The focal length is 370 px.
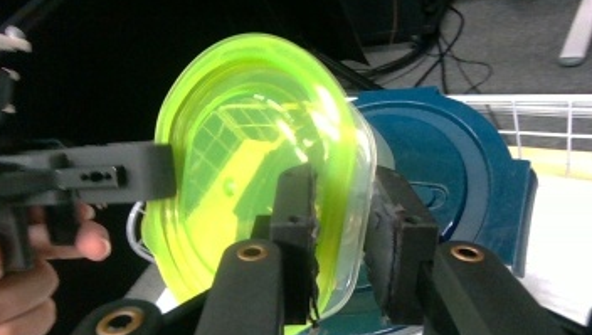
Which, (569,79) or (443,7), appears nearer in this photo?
(569,79)

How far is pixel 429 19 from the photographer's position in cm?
167.1

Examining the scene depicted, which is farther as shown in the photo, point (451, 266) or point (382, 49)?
point (382, 49)

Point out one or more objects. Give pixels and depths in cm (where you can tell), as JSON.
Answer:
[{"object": "white wire rack", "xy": [584, 111]}, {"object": "blue container", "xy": [451, 155], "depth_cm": 18.0}]

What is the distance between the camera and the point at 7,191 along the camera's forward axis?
138mm

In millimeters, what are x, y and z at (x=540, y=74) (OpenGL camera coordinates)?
(889, 336, -1314)

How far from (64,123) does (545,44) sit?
5.459 ft

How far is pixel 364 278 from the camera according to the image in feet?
0.527

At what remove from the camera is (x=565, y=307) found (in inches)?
12.49

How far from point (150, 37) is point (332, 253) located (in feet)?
4.028

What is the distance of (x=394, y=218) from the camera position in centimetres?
7.8

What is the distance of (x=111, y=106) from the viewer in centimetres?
108.0

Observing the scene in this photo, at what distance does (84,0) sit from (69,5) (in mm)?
44

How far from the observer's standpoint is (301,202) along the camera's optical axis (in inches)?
3.30

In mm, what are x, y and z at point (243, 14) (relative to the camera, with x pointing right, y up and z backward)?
(-206, 599, -1454)

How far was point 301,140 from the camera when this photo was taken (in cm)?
11.8

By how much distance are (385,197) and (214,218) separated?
0.254ft

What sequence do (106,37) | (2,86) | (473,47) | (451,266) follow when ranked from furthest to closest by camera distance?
(473,47)
(106,37)
(2,86)
(451,266)
